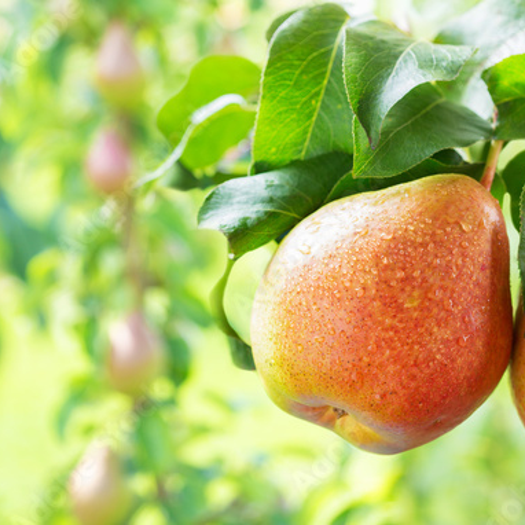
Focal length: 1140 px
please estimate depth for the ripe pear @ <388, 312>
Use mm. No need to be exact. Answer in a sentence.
Its depth is about 327 mm.
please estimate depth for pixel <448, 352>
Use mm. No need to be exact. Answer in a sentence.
Its depth is about 325 mm.
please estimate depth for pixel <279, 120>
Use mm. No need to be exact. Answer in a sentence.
Its depth is about 347 mm.
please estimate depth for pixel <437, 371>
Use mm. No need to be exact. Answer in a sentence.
Its depth is about 326 mm.
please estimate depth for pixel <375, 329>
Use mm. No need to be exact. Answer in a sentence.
Its depth is about 328 mm.
